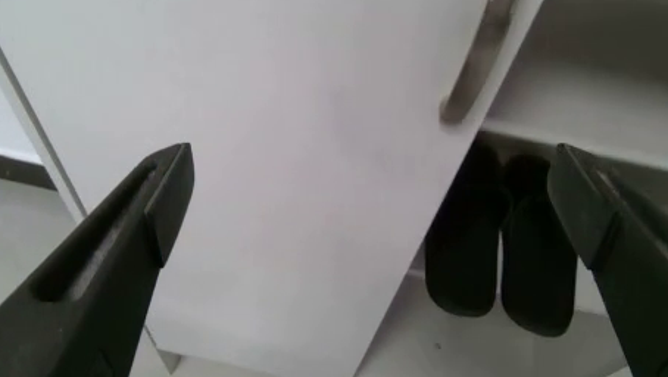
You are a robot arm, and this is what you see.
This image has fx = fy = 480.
how much behind the point at (80,308) is the point at (584,175) Answer: 3.3 centimetres.
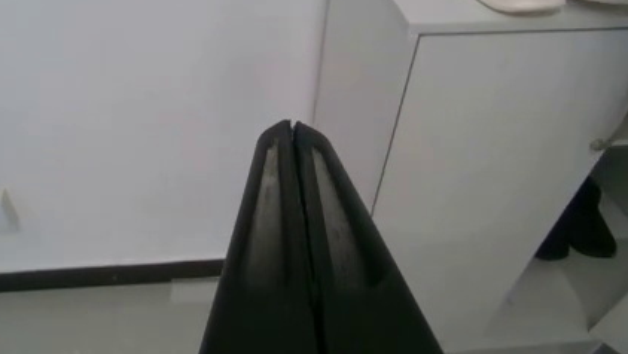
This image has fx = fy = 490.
how much behind the point at (438,191) is the point at (128,26) Answer: 7.6 centimetres.
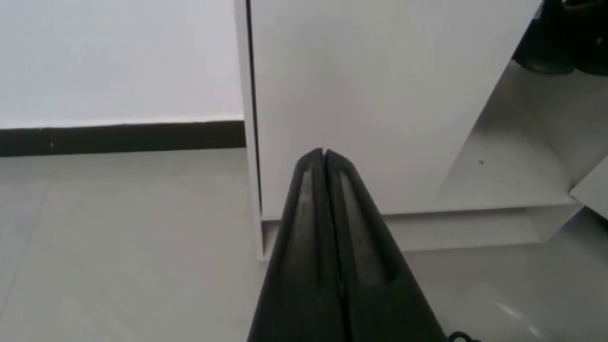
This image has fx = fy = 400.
how much behind the point at (344,74) is the point at (234,75) Answer: 27.7 centimetres.
